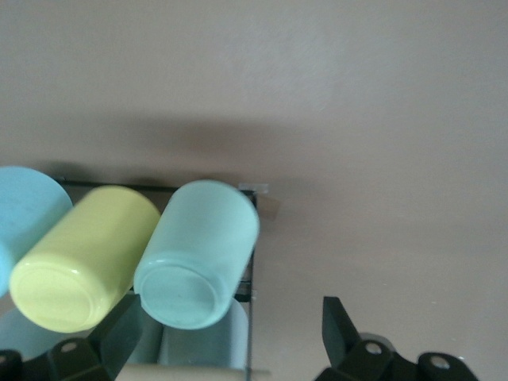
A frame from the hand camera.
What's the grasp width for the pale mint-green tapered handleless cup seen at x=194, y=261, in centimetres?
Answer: Roughly 6.1cm
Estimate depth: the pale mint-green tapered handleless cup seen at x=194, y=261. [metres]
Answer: Roughly 0.166m
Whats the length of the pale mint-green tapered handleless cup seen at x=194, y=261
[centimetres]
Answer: Roughly 9.9cm
